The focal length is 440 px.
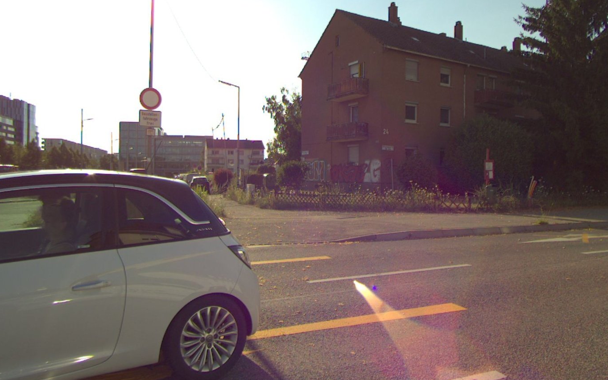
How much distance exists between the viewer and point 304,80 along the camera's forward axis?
35190mm

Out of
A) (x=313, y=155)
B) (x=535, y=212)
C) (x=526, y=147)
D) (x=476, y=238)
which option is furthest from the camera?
(x=313, y=155)

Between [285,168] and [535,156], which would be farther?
[535,156]

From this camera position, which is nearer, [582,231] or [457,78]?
[582,231]

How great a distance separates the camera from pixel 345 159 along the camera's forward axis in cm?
3081

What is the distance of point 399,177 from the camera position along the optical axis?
2581 cm

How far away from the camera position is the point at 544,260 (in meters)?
7.78

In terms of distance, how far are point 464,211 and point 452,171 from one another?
12529mm

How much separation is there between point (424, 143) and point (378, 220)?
2000 cm

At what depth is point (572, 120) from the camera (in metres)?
24.9

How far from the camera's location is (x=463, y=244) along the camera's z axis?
9.19 m

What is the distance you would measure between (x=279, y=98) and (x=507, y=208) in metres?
45.4

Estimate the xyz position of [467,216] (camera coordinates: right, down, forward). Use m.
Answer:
(4.92, 0.77, 13.62)

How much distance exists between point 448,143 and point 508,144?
3376 mm

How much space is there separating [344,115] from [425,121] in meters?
5.54

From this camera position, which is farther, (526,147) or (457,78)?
(457,78)

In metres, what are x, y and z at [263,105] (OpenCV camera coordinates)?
(-5.43, -10.98, 58.44)

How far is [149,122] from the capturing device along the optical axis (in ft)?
38.8

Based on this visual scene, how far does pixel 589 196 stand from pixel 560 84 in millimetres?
9774

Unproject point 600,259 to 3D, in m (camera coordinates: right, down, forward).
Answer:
(5.05, 1.13, 7.84)

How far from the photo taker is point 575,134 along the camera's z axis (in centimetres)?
2612

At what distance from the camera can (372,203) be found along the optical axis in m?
17.9

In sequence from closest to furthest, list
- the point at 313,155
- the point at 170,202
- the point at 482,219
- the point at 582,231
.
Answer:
the point at 170,202
the point at 582,231
the point at 482,219
the point at 313,155
